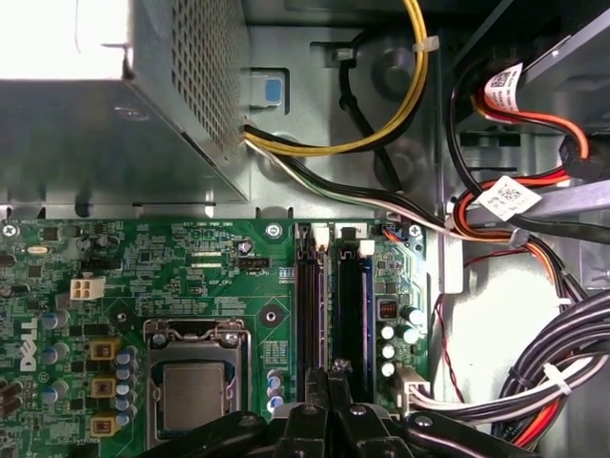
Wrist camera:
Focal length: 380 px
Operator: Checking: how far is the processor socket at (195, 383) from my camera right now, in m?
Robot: Its depth is about 0.184 m.
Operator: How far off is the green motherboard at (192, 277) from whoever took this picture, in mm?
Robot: The camera is 192 mm from the green motherboard at (192, 277).
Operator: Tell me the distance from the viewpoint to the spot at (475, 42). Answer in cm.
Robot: That's 18.0 cm.
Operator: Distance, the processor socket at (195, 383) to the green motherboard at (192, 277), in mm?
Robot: Best guess: 52 mm.
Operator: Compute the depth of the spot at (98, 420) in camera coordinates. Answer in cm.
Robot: It's 18.2 cm away.
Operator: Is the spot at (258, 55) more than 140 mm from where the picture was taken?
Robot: yes
